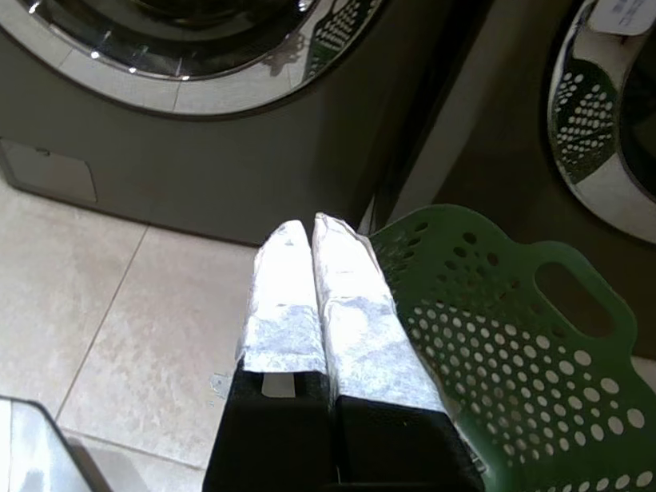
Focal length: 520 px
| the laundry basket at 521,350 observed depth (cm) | 73.7 |
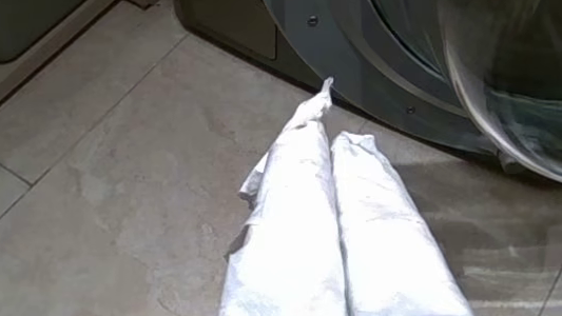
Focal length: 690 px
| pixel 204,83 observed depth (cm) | 112.1 |
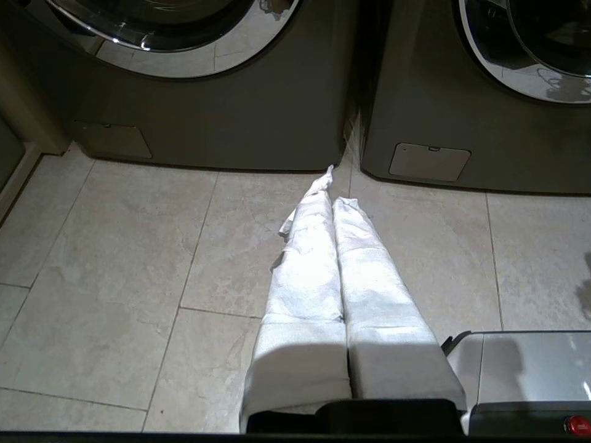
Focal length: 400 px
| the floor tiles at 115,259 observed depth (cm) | 94.1 |
